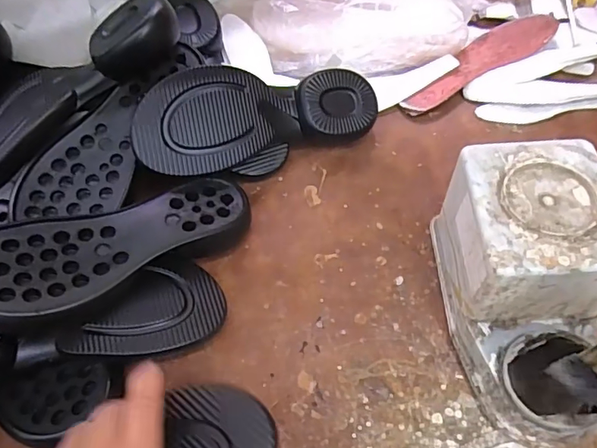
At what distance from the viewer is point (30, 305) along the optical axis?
36.2cm

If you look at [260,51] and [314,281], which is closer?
[314,281]

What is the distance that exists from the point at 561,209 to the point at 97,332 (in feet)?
1.163

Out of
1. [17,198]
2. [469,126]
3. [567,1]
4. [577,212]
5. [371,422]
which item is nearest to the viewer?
[577,212]

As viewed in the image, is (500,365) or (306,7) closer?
(500,365)

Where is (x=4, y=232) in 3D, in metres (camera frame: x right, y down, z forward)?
(-0.233, 0.007, 0.394)

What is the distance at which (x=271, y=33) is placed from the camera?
0.569 metres

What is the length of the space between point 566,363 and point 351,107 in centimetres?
30.5

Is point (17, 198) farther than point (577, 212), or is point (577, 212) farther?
point (17, 198)

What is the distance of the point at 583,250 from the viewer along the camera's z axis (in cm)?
32.2

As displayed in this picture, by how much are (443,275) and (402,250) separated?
4.6 cm

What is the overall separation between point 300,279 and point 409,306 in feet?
0.322

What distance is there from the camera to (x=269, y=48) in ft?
1.882

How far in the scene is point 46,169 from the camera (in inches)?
17.54

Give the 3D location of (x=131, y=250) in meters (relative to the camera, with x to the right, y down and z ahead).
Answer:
(-0.139, 0.022, 0.412)

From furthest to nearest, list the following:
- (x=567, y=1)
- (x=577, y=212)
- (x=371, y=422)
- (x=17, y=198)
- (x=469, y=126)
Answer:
(x=567, y=1)
(x=469, y=126)
(x=17, y=198)
(x=371, y=422)
(x=577, y=212)

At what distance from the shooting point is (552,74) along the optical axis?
566mm

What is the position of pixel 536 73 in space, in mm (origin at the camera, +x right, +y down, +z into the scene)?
(269, -170, 561)

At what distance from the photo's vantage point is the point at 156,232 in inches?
16.73

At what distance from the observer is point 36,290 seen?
0.376m

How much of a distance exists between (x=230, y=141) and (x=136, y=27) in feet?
0.428

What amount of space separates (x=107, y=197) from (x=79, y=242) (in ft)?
0.192

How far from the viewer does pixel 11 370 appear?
387 millimetres
